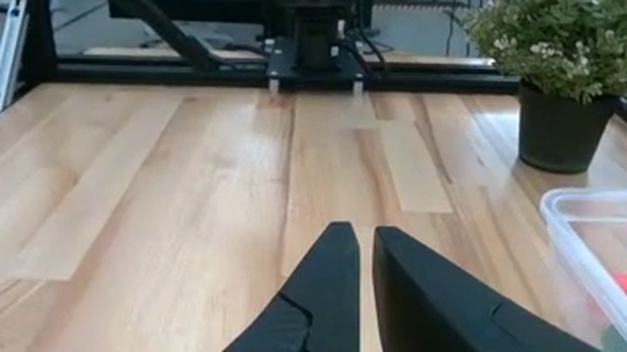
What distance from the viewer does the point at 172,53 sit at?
2.616 ft

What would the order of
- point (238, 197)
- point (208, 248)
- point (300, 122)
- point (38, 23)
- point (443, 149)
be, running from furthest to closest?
point (38, 23) > point (300, 122) > point (443, 149) > point (238, 197) > point (208, 248)

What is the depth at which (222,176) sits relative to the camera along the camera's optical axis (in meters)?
0.52

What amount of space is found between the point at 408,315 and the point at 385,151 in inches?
19.85

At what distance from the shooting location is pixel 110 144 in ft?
1.89

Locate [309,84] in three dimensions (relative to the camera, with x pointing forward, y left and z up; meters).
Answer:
(0.732, 0.006, 0.119)

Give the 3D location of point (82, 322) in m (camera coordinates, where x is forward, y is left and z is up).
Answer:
(0.346, 0.140, -0.089)

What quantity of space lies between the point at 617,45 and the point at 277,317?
463 mm

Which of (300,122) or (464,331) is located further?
(300,122)

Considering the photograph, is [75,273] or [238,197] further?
[238,197]

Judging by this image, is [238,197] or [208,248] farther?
[238,197]

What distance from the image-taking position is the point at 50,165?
0.53 metres

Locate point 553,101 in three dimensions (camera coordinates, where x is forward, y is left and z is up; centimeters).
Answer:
(50.0, -20.8, 6.5)

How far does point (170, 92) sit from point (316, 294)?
682mm

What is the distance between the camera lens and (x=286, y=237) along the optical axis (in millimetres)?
436

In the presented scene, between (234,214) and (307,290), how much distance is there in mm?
390

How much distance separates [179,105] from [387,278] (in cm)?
62.3

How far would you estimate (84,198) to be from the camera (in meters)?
0.48

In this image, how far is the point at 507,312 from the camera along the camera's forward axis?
0.07m

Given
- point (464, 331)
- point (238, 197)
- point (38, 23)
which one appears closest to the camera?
point (464, 331)

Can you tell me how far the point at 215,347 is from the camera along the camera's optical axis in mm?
333

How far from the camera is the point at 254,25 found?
1059mm

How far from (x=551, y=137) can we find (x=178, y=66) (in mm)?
480
